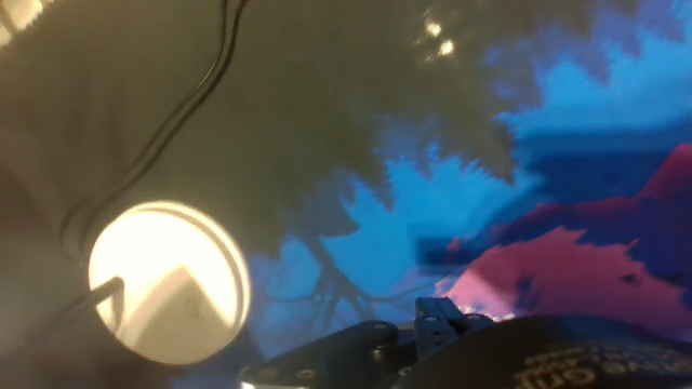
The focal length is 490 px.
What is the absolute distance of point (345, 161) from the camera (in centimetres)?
37.3

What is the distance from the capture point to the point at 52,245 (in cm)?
45.5

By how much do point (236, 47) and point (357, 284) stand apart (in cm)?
20.8

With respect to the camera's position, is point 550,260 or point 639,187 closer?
point 639,187

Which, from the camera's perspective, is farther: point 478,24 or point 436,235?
point 436,235

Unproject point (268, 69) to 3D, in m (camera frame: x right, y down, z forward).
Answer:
(-0.064, -0.097, 0.373)

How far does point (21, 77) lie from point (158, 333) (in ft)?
0.83

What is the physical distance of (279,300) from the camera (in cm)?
41.2

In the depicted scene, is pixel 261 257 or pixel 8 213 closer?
pixel 261 257

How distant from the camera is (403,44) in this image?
345 mm

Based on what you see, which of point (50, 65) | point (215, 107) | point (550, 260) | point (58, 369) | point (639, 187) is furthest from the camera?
point (58, 369)

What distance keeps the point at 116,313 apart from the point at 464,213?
30.7 centimetres

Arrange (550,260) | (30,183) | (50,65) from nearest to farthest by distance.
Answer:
(550,260), (50,65), (30,183)

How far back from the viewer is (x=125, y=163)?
41.9 centimetres

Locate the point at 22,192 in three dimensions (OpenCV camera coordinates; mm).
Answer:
(-304, -3, 451)

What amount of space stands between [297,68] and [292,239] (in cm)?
13.5

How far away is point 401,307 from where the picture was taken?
0.39m

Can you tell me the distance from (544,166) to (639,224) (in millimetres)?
73

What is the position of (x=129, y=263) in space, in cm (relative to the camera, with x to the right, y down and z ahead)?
(-18.7, 5.6, 41.1)

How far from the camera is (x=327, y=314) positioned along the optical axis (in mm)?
404

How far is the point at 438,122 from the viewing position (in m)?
0.35

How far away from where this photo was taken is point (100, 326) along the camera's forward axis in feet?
1.52

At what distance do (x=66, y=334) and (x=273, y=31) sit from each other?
35.4 cm
